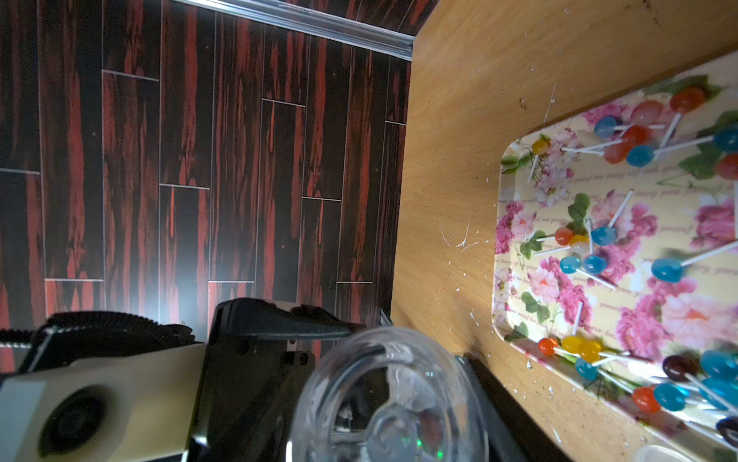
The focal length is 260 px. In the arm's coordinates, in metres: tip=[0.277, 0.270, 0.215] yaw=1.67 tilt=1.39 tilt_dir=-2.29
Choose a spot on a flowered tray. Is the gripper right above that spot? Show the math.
Flowered tray: at (654, 320)
Going straight down, the gripper lands at: (731, 362)
Error right in the picture ≈ -0.028 m
Error up in the picture ≈ 0.022 m
Picture right, in the arm's axes = (cos(yaw), sin(yaw)) = (cos(1.67), sin(1.67)) = (-0.099, 0.995)
Picture up, in the arm's axes = (-sin(yaw), cos(yaw)) = (-0.995, -0.099)
Move = error right × picture right + error up × picture up = -0.028 × (-0.099, 0.995) + 0.022 × (-0.995, -0.099) = (-0.019, -0.030) m
New position = tip + move = (0.277, 0.270) + (-0.019, -0.030) = (0.258, 0.240) m
Distance to move = √((-0.019)² + (-0.030)²) = 0.036 m
Lined up (within 0.02 m)? 0.036 ≥ 0.02, so no
